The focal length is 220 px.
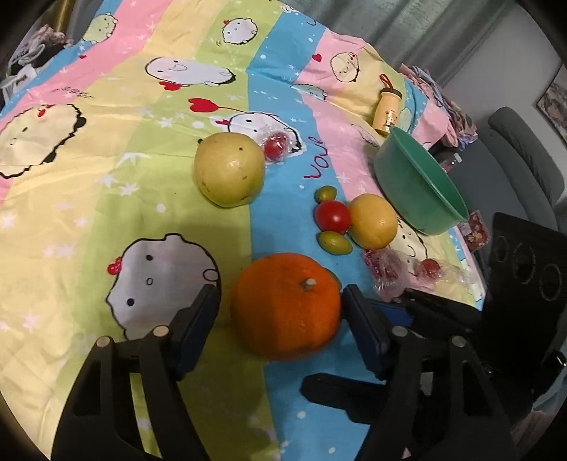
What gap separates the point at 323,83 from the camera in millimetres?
441

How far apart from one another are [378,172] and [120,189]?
0.325 m

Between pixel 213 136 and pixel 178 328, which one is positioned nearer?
pixel 178 328

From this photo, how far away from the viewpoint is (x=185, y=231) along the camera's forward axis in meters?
0.140

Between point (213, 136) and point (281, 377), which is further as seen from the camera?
point (213, 136)

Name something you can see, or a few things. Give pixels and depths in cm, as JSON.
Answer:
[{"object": "green-yellow pear", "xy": [230, 169], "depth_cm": 13.6}, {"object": "tomato", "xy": [332, 216], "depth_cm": 18.9}, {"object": "yellow bottle", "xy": [388, 110], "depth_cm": 47.2}, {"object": "orange", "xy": [285, 307], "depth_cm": 9.6}, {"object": "lemon", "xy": [372, 222], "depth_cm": 18.9}, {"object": "green bowl", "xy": [422, 184], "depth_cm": 23.6}]

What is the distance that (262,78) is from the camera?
1.247 feet

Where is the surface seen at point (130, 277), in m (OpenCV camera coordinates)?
(-0.090, 0.027, 0.102)

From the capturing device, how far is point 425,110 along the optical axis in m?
0.559

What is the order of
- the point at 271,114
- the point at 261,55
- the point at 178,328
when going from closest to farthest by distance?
the point at 178,328 < the point at 271,114 < the point at 261,55

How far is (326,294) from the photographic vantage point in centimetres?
10.5

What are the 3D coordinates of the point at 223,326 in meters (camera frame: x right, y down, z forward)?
(-0.036, 0.056, 0.117)

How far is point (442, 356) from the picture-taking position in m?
0.057

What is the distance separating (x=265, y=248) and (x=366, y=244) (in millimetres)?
101

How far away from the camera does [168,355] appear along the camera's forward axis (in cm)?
6.2

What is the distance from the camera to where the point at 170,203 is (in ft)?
0.472

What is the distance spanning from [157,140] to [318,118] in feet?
0.924
